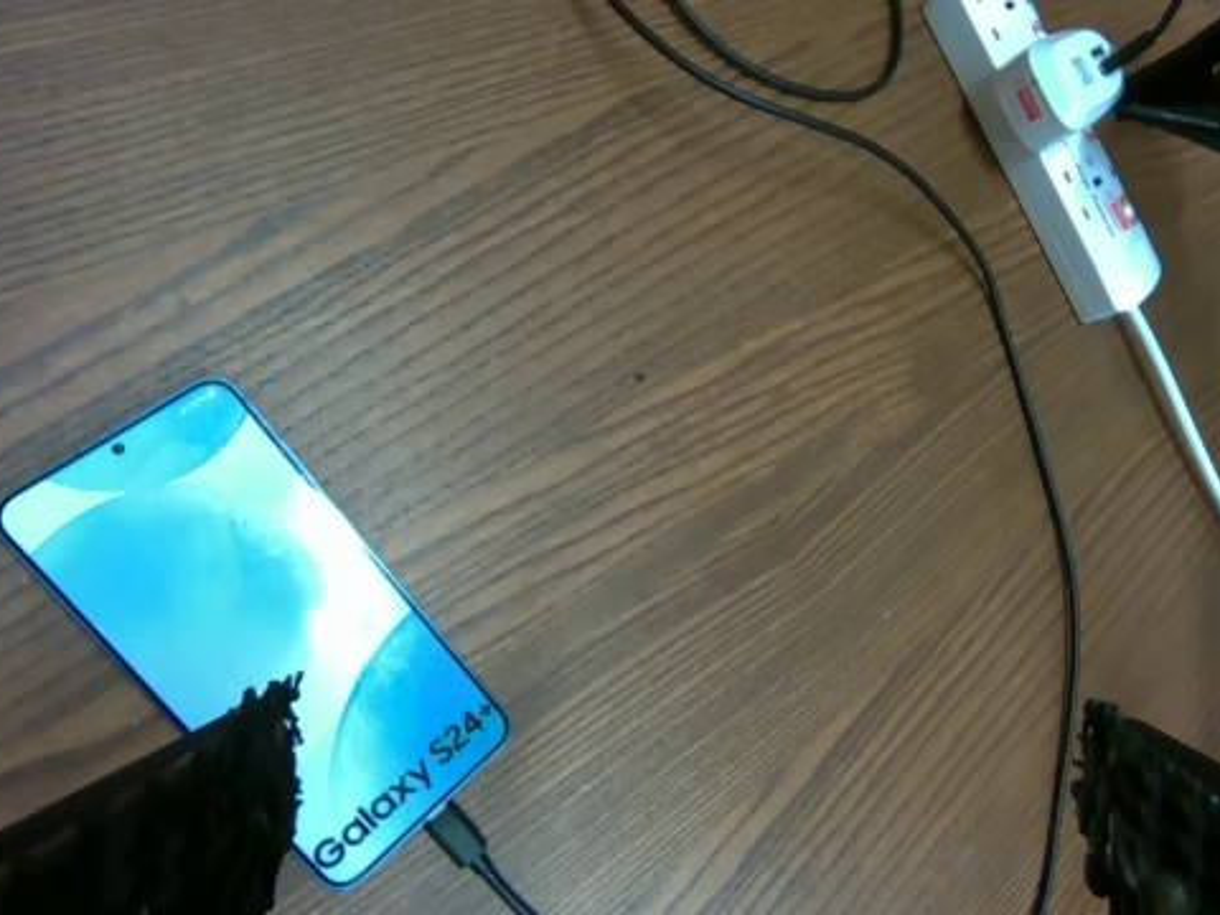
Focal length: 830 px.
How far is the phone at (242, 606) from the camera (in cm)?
26.2
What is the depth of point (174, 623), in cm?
25.0
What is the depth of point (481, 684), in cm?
28.9
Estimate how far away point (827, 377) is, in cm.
38.7
